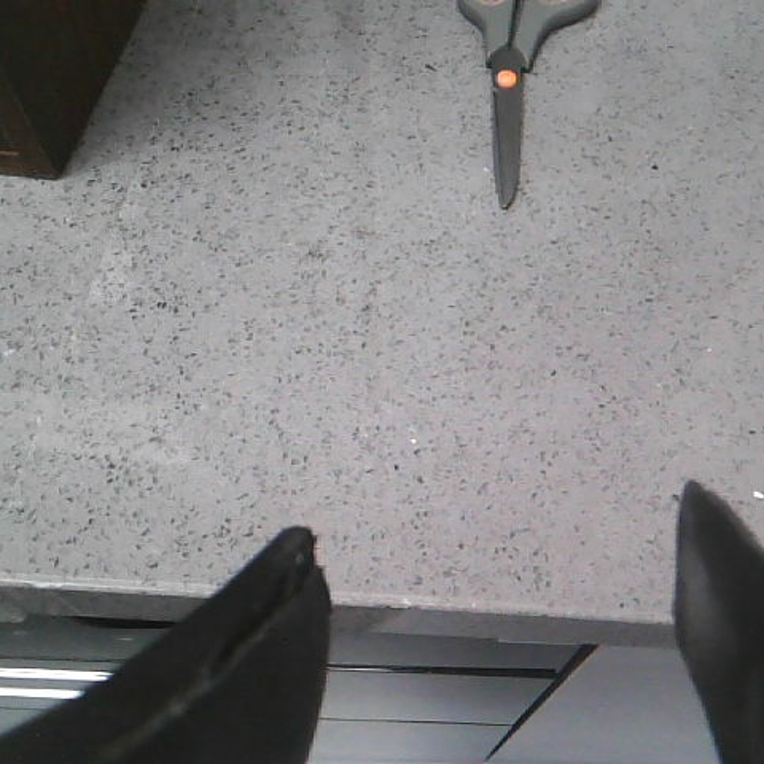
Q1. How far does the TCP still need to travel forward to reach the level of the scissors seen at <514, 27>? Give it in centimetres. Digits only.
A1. 35

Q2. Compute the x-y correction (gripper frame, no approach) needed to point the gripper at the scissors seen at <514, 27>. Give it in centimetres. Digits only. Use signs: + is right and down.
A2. [1, -9]

